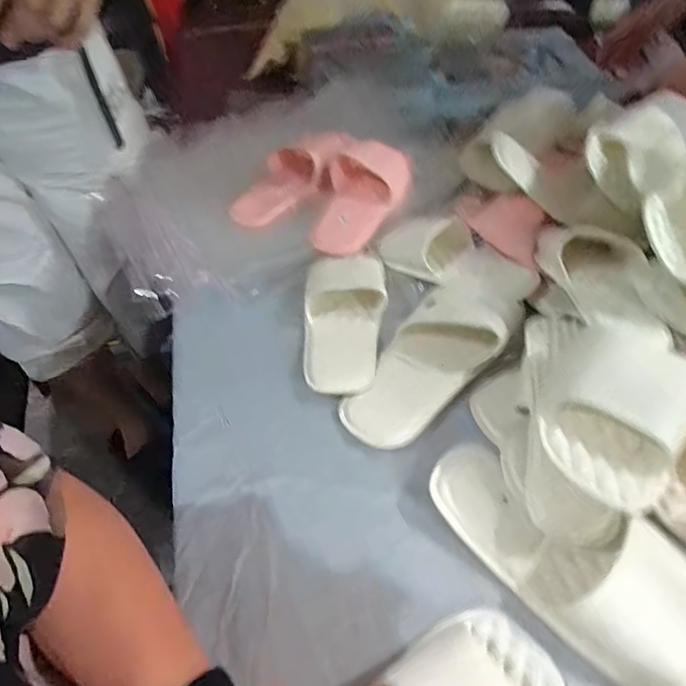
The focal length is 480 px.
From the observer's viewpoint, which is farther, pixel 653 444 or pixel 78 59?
pixel 78 59

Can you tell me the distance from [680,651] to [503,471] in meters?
0.172

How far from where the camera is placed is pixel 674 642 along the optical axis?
0.350m

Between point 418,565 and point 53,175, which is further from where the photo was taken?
point 53,175

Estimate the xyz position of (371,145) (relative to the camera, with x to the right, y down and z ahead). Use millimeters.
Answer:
(41, -292, 704)

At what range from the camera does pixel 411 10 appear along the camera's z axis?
1018 mm

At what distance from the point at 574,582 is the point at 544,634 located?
0.155 ft

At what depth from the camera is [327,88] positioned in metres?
0.853

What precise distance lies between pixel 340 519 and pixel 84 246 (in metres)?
0.646

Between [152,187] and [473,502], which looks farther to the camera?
[152,187]

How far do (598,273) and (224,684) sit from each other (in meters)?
0.505

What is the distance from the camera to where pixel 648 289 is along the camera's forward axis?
495 mm

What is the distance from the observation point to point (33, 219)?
0.737m

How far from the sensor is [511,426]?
48.4 centimetres

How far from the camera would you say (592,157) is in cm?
55.0

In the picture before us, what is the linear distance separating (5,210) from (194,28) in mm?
776

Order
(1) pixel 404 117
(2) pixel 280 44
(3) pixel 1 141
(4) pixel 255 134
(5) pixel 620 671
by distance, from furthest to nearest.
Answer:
(2) pixel 280 44, (4) pixel 255 134, (1) pixel 404 117, (3) pixel 1 141, (5) pixel 620 671

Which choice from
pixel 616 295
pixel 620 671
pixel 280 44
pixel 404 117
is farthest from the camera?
pixel 280 44

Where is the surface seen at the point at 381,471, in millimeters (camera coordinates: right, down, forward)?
(38, 126, 468)

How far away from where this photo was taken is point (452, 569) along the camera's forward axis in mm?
409

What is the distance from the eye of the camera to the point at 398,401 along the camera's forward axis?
0.497m

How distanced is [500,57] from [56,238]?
84.3 centimetres

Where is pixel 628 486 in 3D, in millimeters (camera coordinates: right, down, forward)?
(226, 113, 377)
